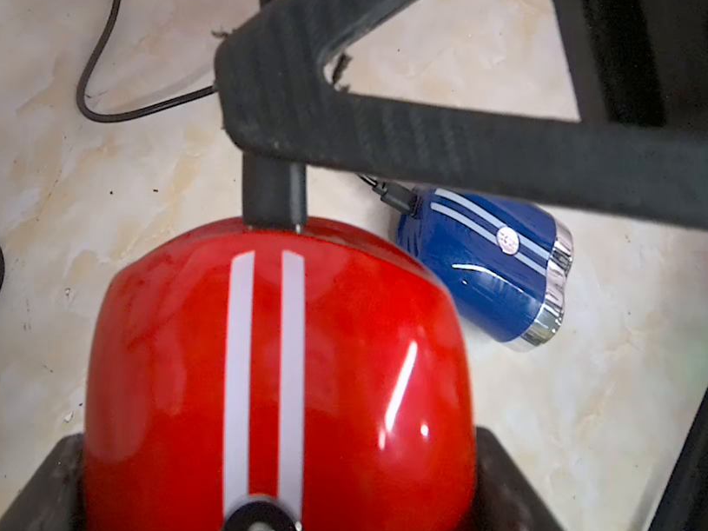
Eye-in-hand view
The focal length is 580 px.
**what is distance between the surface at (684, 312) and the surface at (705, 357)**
2.2 cm

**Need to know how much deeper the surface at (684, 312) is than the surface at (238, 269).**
26.3 cm

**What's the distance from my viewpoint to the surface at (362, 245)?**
8.7 cm

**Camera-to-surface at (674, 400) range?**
32.4 cm

